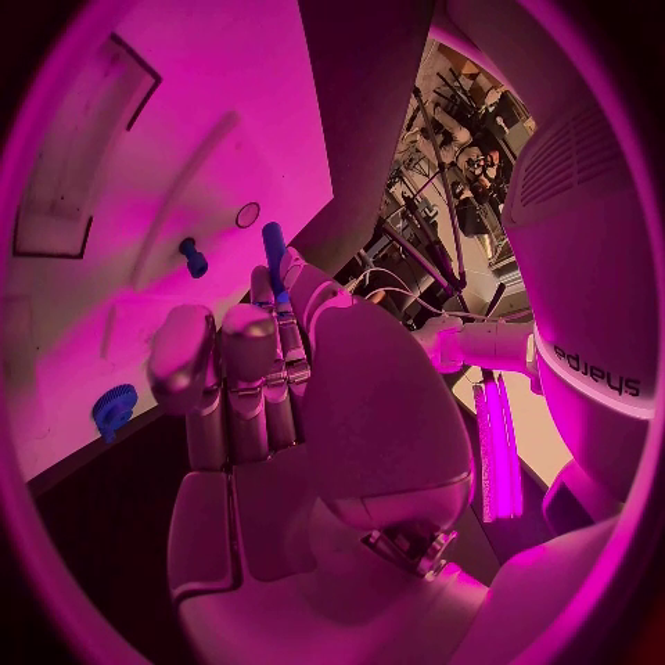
range to the point at (172,281) = 0.12m
3D dist the point at (351,245) to the point at (241,265) = 0.41m
the point at (351,245) depth beyond the point at (241,265) = 0.34m
which nearer the point at (485,446) vs the point at (374,160) = The point at (374,160)
depth offset the point at (477,335) relative to the point at (288,215) = 0.16m
point-to-point distance the point at (374,160)–the point at (172,281) = 0.27m
